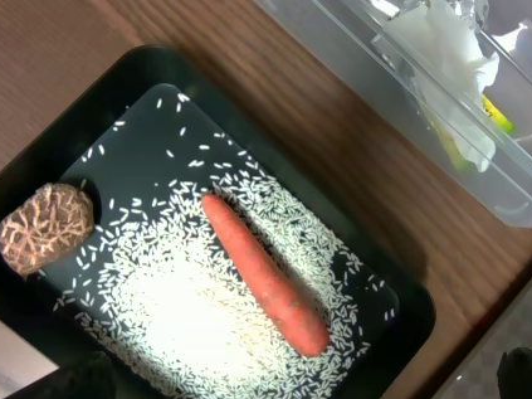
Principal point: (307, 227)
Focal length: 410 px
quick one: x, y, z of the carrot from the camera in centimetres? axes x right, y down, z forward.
(-1.2, 5.7, 27.7)

